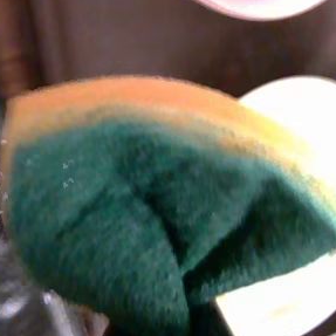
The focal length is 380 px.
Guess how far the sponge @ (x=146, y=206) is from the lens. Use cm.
9.4 cm
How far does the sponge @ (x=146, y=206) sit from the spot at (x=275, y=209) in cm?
3.4 cm
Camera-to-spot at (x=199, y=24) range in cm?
22.9 cm
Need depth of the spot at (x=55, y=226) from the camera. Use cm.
9.0 cm
